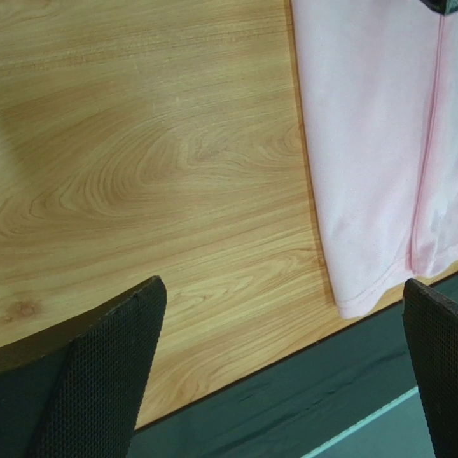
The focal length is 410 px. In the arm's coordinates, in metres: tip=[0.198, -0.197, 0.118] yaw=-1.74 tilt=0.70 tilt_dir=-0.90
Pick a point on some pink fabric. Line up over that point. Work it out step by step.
Pink fabric: pixel (416, 77)
Where the gripper would land: (189, 202)
Error right in the picture ≈ 0.168 m
Error up in the picture ≈ 0.069 m
Picture right, in the arm's axes = (cos(yaw), sin(yaw)) = (cos(-1.74), sin(-1.74)) = (-0.168, -0.986)
Picture up, in the arm's axes = (-sin(yaw), cos(yaw)) = (0.986, -0.168)
Move = error right × picture right + error up × picture up = 0.168 × (-0.168, -0.986) + 0.069 × (0.986, -0.168) = (0.040, -0.177) m
Goal = tip + move = (0.198, -0.197) + (0.040, -0.177) = (0.238, -0.374) m
Length of the move = √(0.040² + (-0.177)²) = 0.181 m
Lined up before the move (within 0.02 m)? 0.181 ≥ 0.02, so no
